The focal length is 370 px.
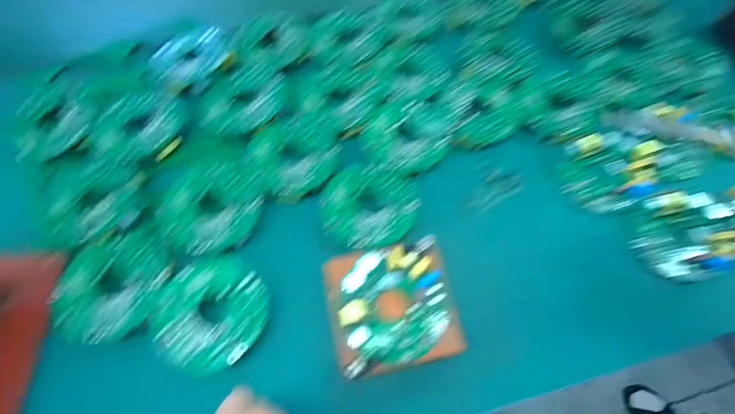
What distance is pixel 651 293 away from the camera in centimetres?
26.0

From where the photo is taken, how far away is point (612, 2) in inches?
13.99

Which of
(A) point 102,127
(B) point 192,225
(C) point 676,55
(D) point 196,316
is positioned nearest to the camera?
(D) point 196,316

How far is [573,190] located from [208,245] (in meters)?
0.268

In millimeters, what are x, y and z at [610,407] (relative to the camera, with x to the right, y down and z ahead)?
(575, 474, 868)

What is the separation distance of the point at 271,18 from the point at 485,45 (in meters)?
0.194

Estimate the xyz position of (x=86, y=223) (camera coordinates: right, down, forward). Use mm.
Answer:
(-188, 11, 245)

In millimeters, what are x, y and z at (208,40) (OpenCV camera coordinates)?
(-138, -145, 319)

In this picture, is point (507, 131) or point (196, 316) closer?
point (196, 316)

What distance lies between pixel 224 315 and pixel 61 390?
0.126 m

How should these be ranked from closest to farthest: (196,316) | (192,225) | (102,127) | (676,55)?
(196,316), (192,225), (102,127), (676,55)

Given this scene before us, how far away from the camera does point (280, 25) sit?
0.326 meters

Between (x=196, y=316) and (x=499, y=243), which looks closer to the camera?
(x=196, y=316)

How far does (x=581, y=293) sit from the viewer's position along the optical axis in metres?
0.258

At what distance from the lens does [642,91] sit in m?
0.304

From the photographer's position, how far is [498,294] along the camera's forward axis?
26.1 cm

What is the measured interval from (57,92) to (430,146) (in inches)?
11.53

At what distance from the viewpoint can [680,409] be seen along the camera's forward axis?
2.719 feet

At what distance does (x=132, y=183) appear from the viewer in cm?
26.1

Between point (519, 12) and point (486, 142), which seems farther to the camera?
point (519, 12)

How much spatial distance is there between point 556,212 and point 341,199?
16.1 cm

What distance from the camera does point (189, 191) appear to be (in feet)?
0.853

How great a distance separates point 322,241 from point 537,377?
16.9cm
